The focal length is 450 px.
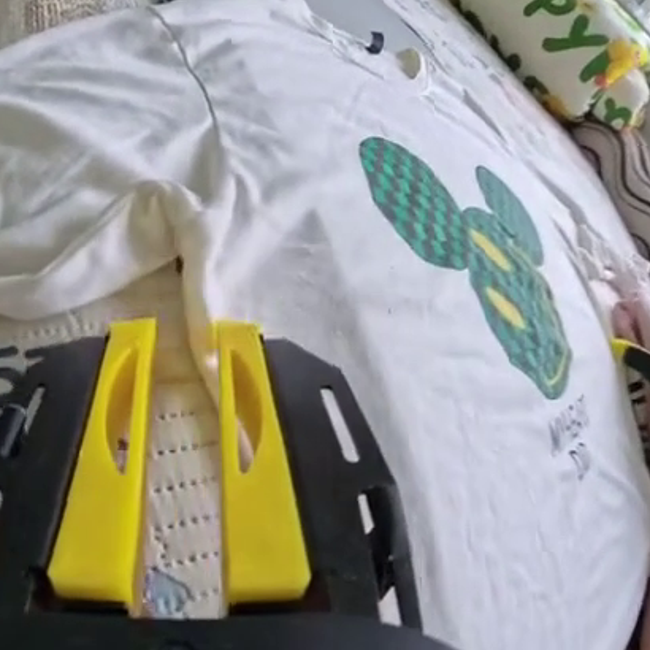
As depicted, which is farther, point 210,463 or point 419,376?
point 419,376

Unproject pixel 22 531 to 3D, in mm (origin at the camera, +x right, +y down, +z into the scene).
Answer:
(-46, 35, 55)

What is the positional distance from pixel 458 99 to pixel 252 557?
1.964ft

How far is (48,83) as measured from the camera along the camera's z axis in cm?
18.5

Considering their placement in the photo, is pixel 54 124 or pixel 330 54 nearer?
pixel 54 124

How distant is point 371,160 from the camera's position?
0.985ft

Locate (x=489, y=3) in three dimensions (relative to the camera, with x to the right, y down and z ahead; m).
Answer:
(0.588, -0.967, 1.175)

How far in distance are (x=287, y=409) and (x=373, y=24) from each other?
23.24 inches

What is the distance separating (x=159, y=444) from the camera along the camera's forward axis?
0.146 m

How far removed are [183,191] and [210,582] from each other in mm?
149

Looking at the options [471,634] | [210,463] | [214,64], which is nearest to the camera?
[210,463]

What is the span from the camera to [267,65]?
0.283 meters

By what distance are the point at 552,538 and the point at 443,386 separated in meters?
0.135

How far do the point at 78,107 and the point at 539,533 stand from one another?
35.8 cm

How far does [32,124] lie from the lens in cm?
16.6

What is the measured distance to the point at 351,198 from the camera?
0.261m

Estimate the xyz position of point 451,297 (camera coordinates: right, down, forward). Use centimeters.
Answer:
(8.1, -1.7, 28.4)

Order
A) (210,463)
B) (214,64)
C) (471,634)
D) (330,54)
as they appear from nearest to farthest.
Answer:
1. (210,463)
2. (471,634)
3. (214,64)
4. (330,54)

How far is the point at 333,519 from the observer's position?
0.242 ft

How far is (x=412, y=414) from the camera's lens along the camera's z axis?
217mm

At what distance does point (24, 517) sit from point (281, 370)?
63mm

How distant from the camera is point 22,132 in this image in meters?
0.164

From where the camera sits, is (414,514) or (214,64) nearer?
(414,514)
